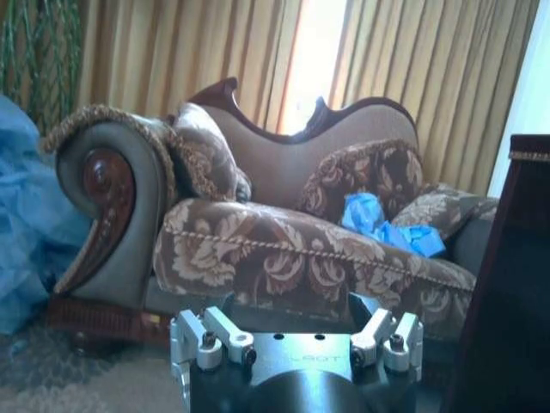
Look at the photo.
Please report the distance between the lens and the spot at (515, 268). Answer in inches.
26.1
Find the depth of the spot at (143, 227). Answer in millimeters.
875
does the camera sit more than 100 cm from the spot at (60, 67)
yes
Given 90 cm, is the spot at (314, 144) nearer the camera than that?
no
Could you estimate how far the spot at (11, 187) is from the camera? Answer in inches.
40.3
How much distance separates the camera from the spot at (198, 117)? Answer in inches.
48.0
